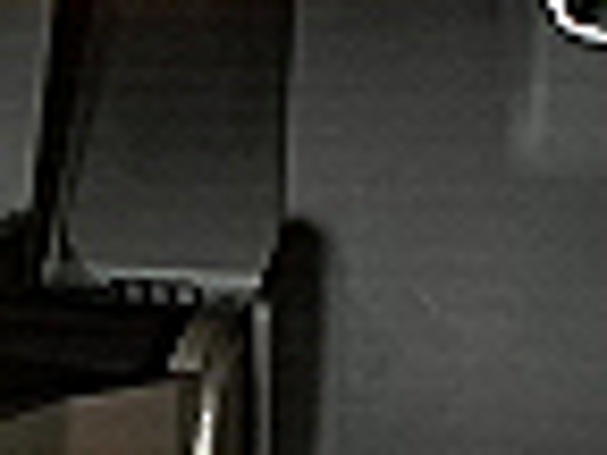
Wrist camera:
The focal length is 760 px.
Give me the depth of the surface at x=206, y=282. [mm] Tell me briefly.
The distance from the camera to the surface at x=206, y=282 is 501 millimetres.
Are the camera and the surface at x=299, y=29 separated by more than 1000 millimetres? (yes/no)
No.
Is the distance from the camera to the surface at x=408, y=198 greater than the distance to the surface at x=54, y=374? (yes/no)
Yes.
From this vantage point, how far off is the surface at x=46, y=214 in mm? Tell me briefly.
The distance from the camera to the surface at x=46, y=214 is 532 millimetres.
Can you tell if the surface at x=63, y=88 is more than 800 millimetres away from the camera? (yes/no)
No.
Kindly provide the distance between the surface at x=63, y=88 and the surface at x=299, y=29. [mm] Tell me briefly.
The straight-line distance between the surface at x=63, y=88 and the surface at x=299, y=29 is 192 millimetres.
what depth is the surface at x=105, y=265 at
[mm] Tell me briefly.
Measured from the camera, the surface at x=105, y=265 is 528 millimetres away.
